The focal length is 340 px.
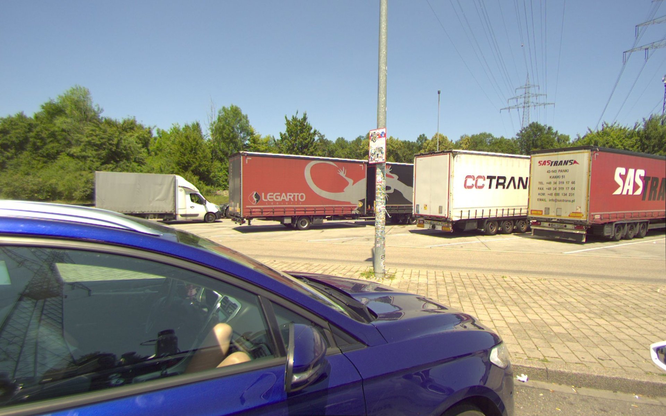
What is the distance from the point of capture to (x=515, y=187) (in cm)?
1836

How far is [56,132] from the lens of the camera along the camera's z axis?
138 ft

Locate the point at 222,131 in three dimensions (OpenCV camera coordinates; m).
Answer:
(-13.24, -8.95, 40.16)

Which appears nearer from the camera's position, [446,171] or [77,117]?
[446,171]

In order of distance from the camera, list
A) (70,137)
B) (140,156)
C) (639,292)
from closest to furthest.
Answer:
(639,292) < (140,156) < (70,137)

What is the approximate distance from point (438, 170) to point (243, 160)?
9665 mm

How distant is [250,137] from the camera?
140 ft

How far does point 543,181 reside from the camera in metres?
15.7

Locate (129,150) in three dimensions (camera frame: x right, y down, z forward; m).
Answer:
(-24.01, -6.73, 39.78)

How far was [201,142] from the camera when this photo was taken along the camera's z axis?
36827 mm

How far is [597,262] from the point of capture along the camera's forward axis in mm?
9511

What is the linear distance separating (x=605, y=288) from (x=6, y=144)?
52159 mm

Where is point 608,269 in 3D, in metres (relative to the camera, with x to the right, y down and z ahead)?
(6.64, 1.38, 8.31)

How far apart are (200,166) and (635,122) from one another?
47.0 metres

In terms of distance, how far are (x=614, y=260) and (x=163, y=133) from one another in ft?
153

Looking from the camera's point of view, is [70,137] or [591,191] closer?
[591,191]

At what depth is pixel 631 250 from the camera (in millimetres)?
12300

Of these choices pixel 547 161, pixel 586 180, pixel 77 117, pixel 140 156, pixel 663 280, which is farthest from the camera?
pixel 77 117

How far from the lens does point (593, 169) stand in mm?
14381

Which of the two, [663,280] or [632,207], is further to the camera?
[632,207]

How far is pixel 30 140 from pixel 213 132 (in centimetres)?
1930

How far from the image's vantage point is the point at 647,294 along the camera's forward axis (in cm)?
548

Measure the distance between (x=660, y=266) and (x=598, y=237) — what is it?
796 centimetres
